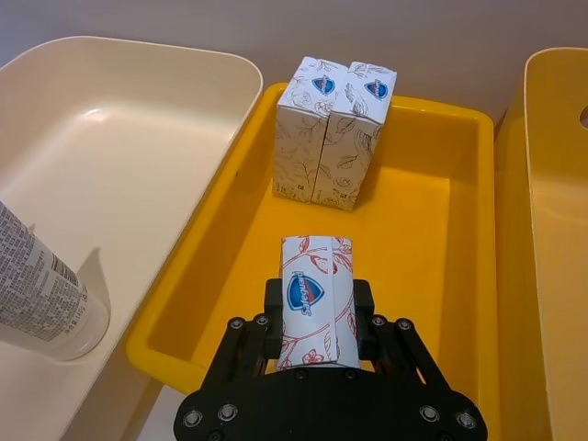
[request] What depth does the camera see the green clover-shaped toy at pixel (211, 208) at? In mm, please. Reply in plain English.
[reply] I don't see any green clover-shaped toy in this image.
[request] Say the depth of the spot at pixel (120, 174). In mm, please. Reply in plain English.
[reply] 348 millimeters.
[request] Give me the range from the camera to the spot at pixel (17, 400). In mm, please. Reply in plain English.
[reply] About 234 millimeters from the camera.
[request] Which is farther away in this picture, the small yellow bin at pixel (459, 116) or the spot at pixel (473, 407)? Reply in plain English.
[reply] The small yellow bin at pixel (459, 116) is further.
